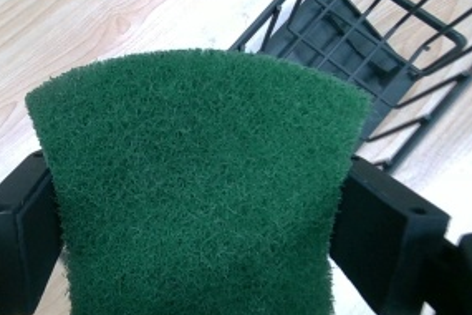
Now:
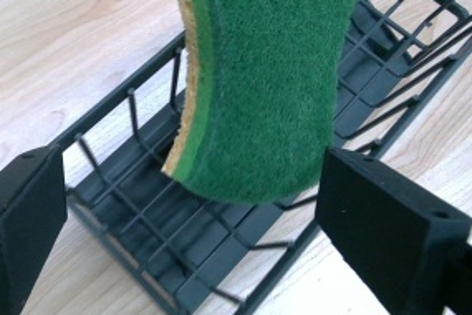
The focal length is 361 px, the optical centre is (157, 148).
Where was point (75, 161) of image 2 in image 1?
hidden
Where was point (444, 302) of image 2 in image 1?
on the gripper
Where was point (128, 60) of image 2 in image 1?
hidden
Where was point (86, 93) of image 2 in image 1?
hidden
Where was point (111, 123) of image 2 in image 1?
hidden
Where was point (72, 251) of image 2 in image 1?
hidden
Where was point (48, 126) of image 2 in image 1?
hidden
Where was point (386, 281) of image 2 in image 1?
on the gripper
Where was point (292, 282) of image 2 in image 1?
hidden
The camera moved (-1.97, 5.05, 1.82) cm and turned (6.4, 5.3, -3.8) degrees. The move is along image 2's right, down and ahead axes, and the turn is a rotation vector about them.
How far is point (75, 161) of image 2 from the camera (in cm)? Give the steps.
Match in image 1: hidden, so can't triangulate
Depth ≈ 23.7 cm
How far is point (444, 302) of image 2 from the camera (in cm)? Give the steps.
Match in image 1: it moves with the camera, so can't triangulate
Depth ≈ 6.5 cm
